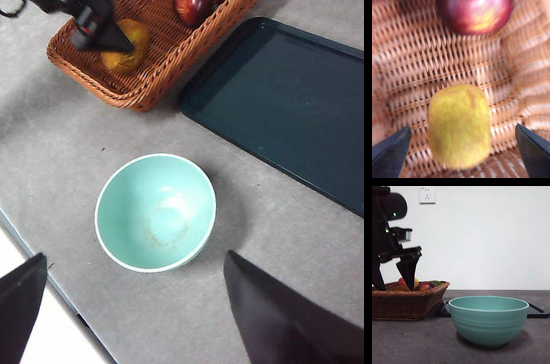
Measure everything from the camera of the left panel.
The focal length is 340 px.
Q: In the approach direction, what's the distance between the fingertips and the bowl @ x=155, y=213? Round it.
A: approx. 9 inches
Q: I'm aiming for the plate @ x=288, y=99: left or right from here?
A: right
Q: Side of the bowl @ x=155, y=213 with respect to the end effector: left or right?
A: right
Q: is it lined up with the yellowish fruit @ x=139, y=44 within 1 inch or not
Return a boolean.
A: false
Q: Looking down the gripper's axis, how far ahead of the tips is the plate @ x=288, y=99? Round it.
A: approx. 11 inches
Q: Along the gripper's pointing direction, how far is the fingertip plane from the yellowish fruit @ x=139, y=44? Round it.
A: approx. 14 inches
